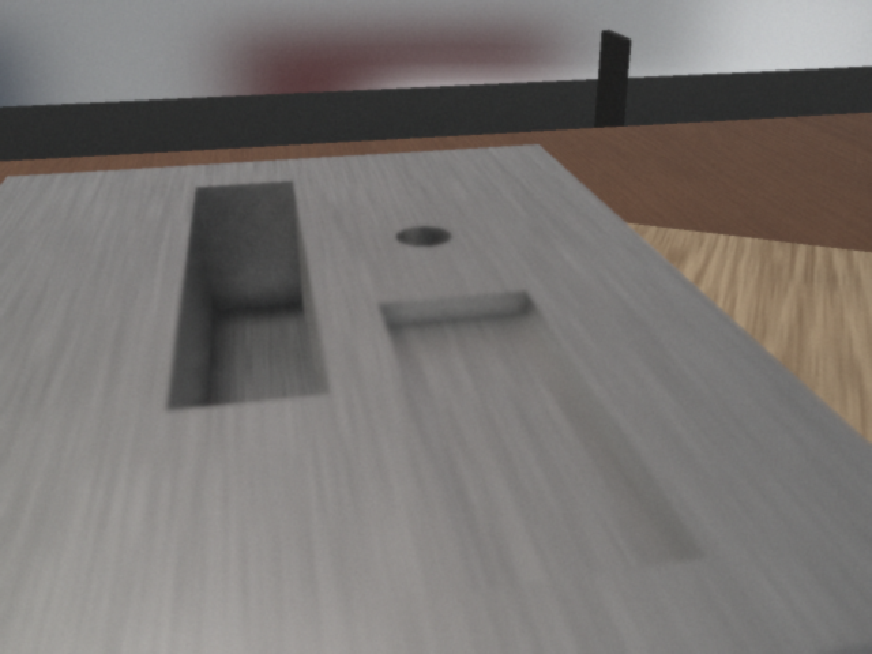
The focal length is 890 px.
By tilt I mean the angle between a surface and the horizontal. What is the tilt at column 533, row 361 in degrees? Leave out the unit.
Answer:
0
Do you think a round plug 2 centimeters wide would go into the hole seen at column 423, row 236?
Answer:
no
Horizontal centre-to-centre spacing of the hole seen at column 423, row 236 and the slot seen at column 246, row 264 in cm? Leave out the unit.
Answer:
3
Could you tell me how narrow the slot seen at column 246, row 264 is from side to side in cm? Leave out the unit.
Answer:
2
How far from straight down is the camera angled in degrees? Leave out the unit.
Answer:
63
